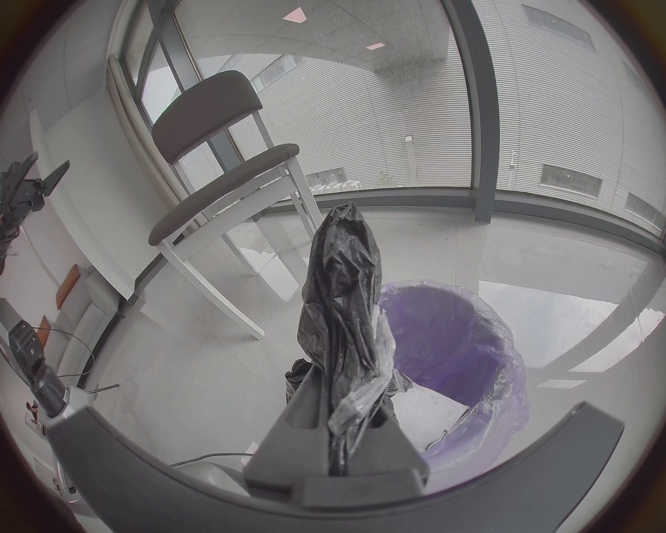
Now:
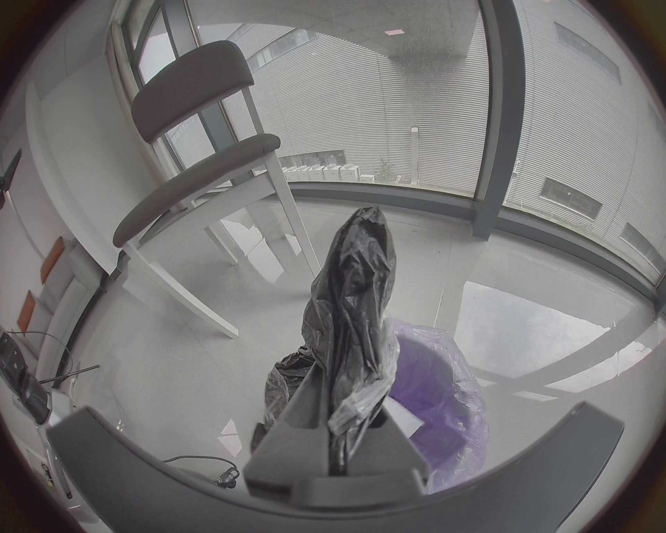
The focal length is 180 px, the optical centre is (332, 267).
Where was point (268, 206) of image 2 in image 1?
[278, 222]
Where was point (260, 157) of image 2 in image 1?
[284, 161]
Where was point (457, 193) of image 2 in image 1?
[455, 185]
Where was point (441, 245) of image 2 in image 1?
[447, 233]
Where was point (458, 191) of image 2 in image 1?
[455, 184]
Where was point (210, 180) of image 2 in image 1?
[244, 181]
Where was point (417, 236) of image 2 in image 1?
[424, 229]
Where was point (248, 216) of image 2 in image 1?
[260, 234]
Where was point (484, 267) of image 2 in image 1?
[490, 246]
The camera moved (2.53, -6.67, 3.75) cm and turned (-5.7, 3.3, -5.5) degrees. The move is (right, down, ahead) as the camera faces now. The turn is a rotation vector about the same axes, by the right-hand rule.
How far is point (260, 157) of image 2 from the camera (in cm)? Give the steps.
Same point in image 1: (284, 161)
Lens distortion: too large to triangulate
Estimated depth ≈ 23.7 cm
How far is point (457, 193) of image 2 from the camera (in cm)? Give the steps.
Same point in image 1: (455, 185)
Lens distortion: too large to triangulate
Estimated depth ≈ 60.7 cm
